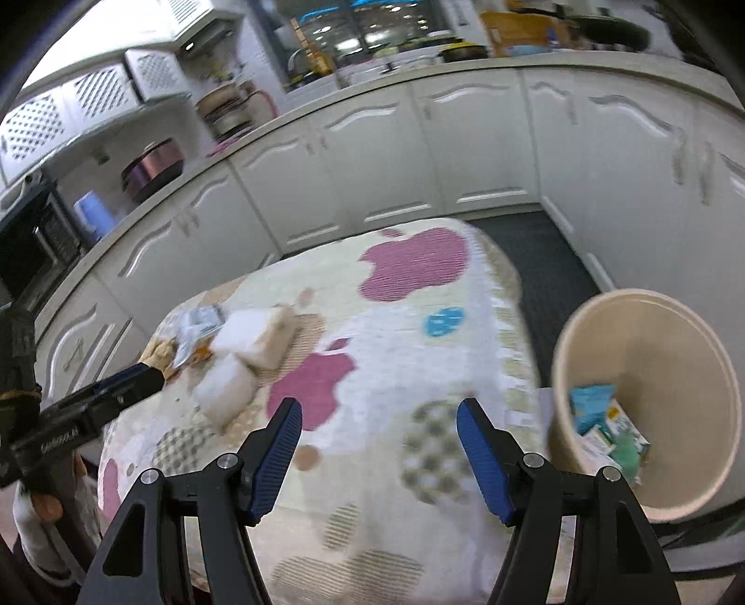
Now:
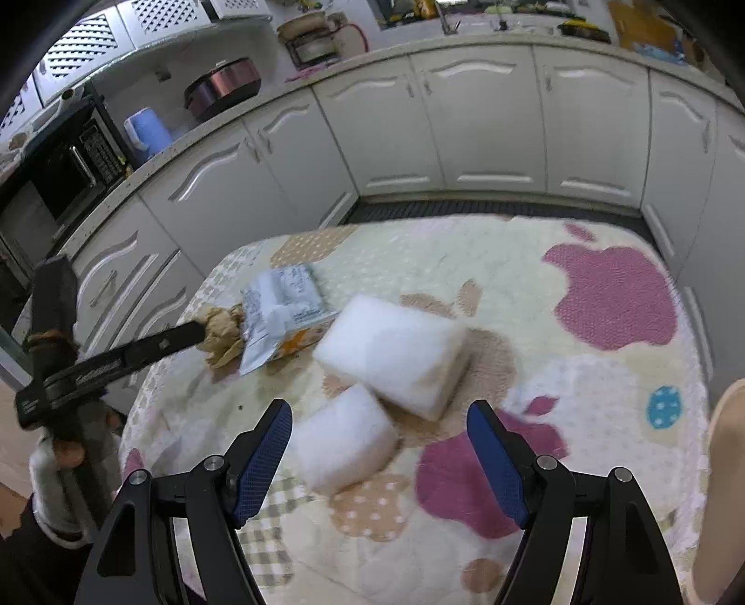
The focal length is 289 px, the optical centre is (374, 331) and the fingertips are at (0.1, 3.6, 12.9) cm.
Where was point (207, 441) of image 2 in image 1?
[159, 431]
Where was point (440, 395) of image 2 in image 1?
[268, 349]
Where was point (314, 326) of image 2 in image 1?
[214, 336]
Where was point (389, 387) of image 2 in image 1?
[241, 351]
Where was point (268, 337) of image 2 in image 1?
[187, 346]
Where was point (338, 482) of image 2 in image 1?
[218, 415]
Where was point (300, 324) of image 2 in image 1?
[205, 334]
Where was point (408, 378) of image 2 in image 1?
[249, 343]
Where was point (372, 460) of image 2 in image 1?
[237, 398]
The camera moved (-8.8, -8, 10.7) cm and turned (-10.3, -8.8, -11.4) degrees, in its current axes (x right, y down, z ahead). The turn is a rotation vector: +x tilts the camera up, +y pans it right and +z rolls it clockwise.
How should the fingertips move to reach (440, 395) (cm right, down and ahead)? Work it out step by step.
In image 1: (268, 349)
Lens distortion: too large to triangulate
Estimated depth ≈ 15.1 cm
Right of the camera ≈ 3.6 cm
Down from the camera ≈ 3.5 cm
From the fingertips = (right, down, depth) − fingertips = (3.6, 3.5, 15.1) − (0.1, 3.6, 12.9) = (3.5, -0.1, 2.2) cm
Between the fingers? no
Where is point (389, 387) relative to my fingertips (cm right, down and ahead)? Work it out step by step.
In image 1: (241, 351)
Lens distortion: small
With the camera's turn undone = (241, 351) rotated by (10.3, 8.8, 11.4) degrees = (294, 278)
Disparity in y = 278 − 387 = -109 px
Pixels from centre = 278 − 331 = -53 px
Depth = (focal length × move down − pixels from centre × move ahead) / disparity = (289 × (-8) − (-53) × 10.7) / (-109) = (-2312 − (-567.1)) / (-109) = -1744.9 / (-109) = 16.0 cm
Right of the camera = (x − centre x) × depth / focal length = (389 − 374) × 16.0 / 289 = 0.8 cm
Down from the camera = (y − centre y) × depth / focal length = (387 − 331) × 16.0 / 289 = 3.1 cm
From the fingertips = (right, down, depth) − fingertips = (0.8, 3.1, 16.0) − (0.1, 3.6, 12.9) = (0.7, -0.5, 3.1) cm
Between the fingers? no
